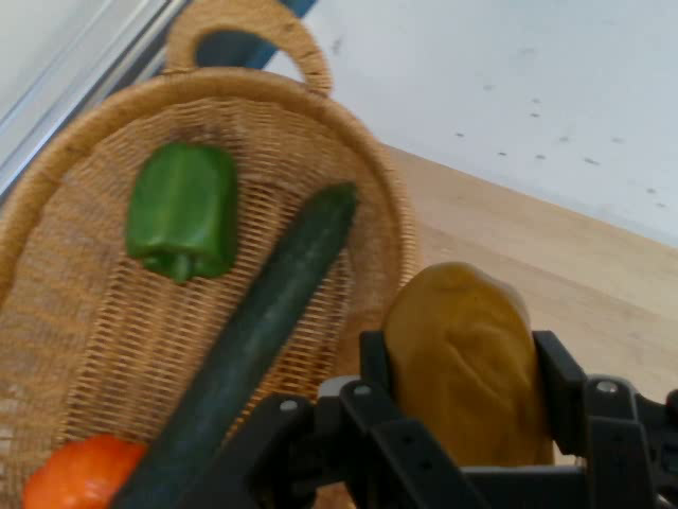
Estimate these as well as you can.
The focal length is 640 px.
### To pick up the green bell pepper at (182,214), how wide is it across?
2.6 in.

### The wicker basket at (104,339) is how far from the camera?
17.4 in.

